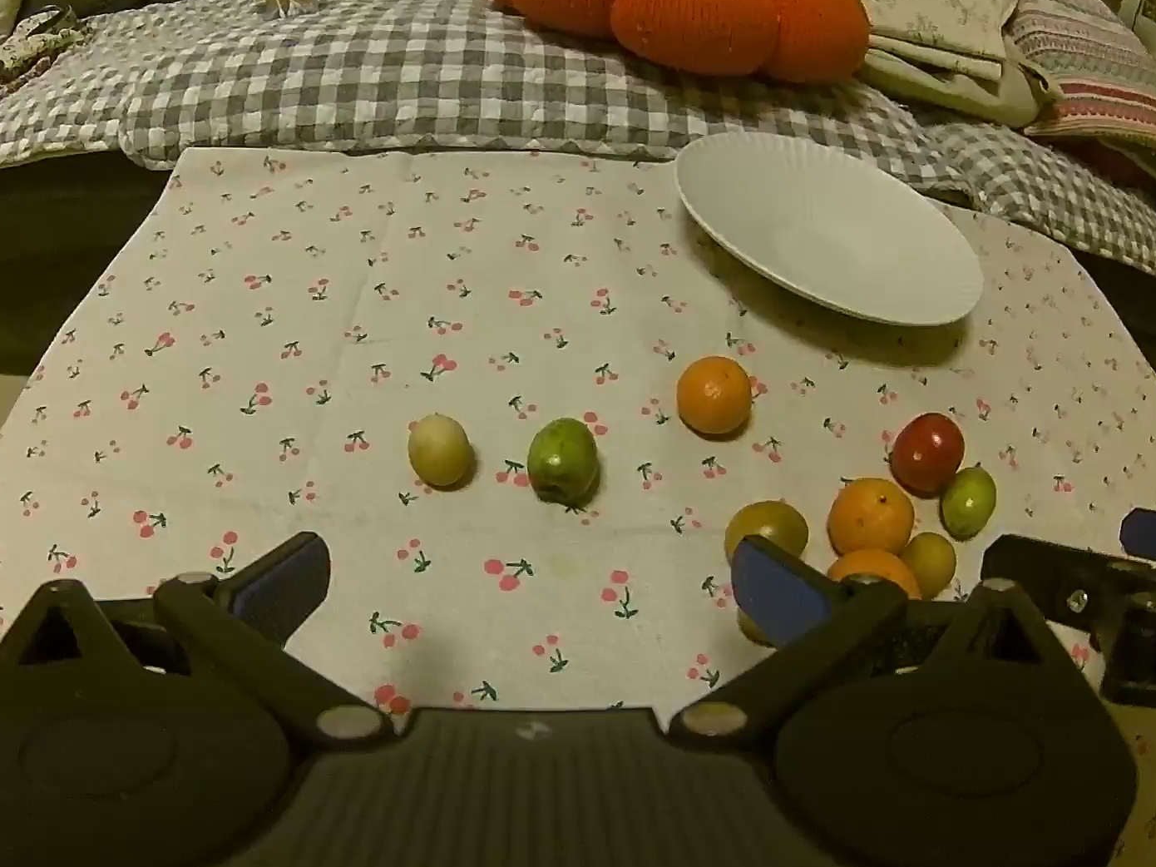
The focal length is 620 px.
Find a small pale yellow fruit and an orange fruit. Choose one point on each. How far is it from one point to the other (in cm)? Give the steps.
Small pale yellow fruit: at (439, 444), depth ≈ 23.9 cm
Orange fruit: at (712, 388), depth ≈ 25.9 cm
Difference across the image ≈ 11.5 cm
Depth difference = 25.9 - 23.9 = 2.0 cm
Total distance = √(difference across the image² + depth difference²) = √(11.5² + 2.0²) = 11.7 cm
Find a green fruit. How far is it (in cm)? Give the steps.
Pixel: (564, 456)
Edges: (563, 418), (563, 502)
Size in the image = 502 - 418 = 84 px
Actual size ≈ 3.3 cm
Distance from the camera = focal length · actual size / size in the image = 620 · 3.3 / 84 = 24.4 cm
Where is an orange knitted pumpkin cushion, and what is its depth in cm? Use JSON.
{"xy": [689, 5], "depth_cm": 37.4}
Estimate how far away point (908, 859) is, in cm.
3.4
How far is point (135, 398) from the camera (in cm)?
26.4
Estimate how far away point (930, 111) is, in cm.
56.9
